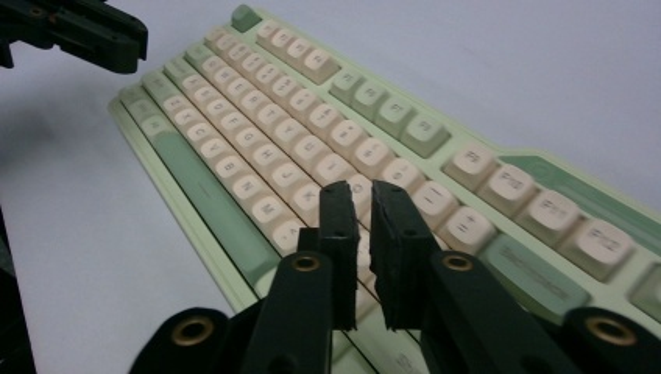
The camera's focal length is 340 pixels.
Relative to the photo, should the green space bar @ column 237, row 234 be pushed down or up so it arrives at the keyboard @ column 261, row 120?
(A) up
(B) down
A
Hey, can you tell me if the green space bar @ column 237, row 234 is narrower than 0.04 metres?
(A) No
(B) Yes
B
